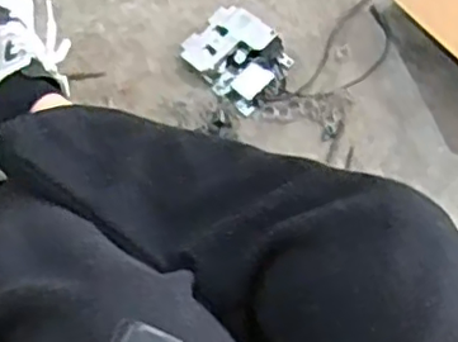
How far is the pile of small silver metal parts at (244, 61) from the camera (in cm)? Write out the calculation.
Opposite edges: (209, 16), (283, 92)
Actual size ≈ 12.5 cm
Apparent size = √((283 - 209)² + (92 - 16)²) = 106 px
Focal length ≈ 740 px
Depth = focal length × actual size / apparent size = 740 × 12.5 / 106 = 87.3 cm
